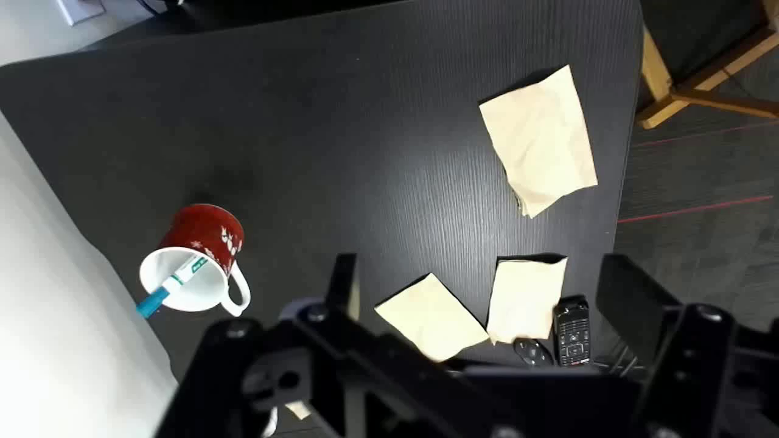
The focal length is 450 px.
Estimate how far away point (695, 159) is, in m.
1.53
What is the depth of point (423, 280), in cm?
65.3
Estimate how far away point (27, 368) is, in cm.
61.1
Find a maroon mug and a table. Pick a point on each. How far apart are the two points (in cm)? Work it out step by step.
Maroon mug: pixel (204, 228), depth: about 51.9 cm
Table: pixel (304, 152), depth: about 52.6 cm
Offset across the image: about 14.6 cm
Depth offset = 52.6 - 51.9 = 0.7 cm
Distance = sqrt(offset across the image^2 + depth offset^2) = sqrt(14.6^2 + 0.7^2) = 14.6 cm
